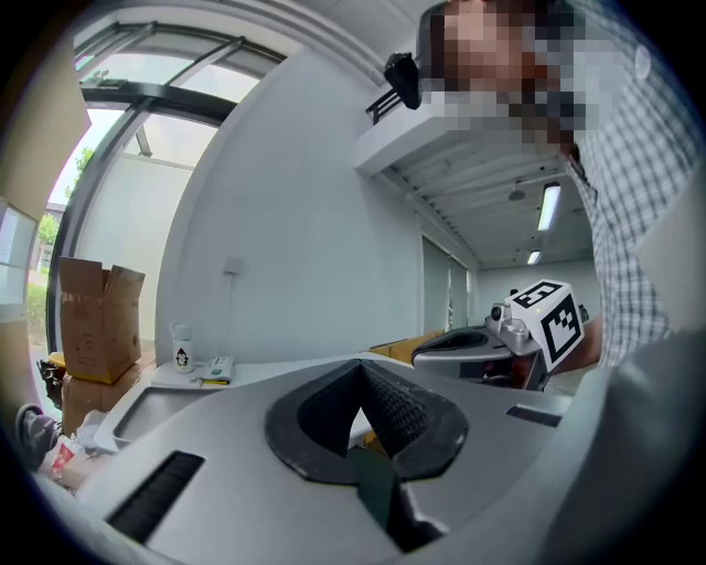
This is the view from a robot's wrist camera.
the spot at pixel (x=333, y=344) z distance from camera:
117.3 centimetres.
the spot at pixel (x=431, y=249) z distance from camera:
288.9 centimetres.
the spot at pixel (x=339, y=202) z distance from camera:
128.0 centimetres.
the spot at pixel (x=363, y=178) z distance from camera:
149.2 centimetres.
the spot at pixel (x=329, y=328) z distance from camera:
115.9 centimetres.
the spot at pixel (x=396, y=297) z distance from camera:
171.8 centimetres.
